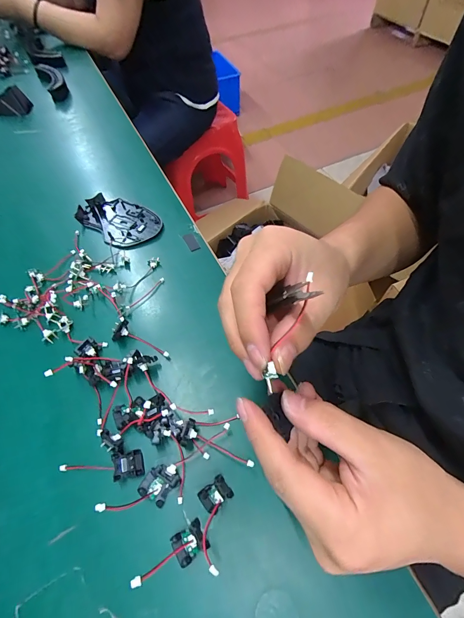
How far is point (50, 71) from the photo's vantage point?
0.625 metres

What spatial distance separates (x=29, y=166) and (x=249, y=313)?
54.8 centimetres

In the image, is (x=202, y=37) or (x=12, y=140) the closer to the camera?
(x=12, y=140)

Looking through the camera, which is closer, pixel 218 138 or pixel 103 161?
pixel 103 161

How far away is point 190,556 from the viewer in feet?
0.714

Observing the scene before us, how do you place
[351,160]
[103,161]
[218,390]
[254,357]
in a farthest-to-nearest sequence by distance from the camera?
[351,160] > [103,161] > [218,390] > [254,357]

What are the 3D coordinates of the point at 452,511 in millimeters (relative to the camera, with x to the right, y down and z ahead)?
(113, 104, 157)

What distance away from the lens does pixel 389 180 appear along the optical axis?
0.337 meters

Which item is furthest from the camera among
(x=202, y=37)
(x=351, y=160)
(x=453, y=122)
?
(x=351, y=160)

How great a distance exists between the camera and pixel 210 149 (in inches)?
44.02

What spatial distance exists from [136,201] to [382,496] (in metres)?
0.429

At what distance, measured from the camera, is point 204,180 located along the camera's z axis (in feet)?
5.103

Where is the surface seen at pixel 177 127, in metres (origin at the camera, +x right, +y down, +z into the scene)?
(-0.167, -0.557, 0.938)

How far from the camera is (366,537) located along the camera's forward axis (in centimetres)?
13.9

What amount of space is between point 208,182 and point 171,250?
1.326 meters

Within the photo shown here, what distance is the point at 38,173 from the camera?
503mm

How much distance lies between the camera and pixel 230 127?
1.111 meters

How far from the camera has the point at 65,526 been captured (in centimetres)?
23.6

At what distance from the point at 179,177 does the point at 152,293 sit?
89.9cm

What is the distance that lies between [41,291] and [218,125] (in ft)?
3.281

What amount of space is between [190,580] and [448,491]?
18.4cm

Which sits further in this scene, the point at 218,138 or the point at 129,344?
the point at 218,138

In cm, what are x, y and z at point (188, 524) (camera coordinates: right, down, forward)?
(-3.3, 16.5, 23.5)
